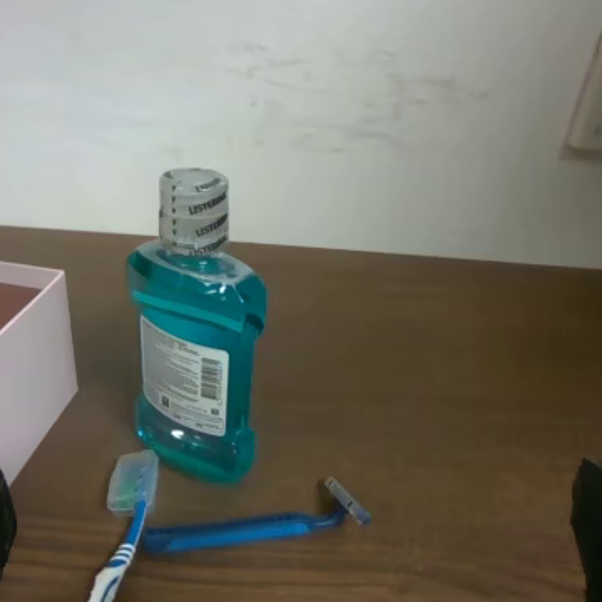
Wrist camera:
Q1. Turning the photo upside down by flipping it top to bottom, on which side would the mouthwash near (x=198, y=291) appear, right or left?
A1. left

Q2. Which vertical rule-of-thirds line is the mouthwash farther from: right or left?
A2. right

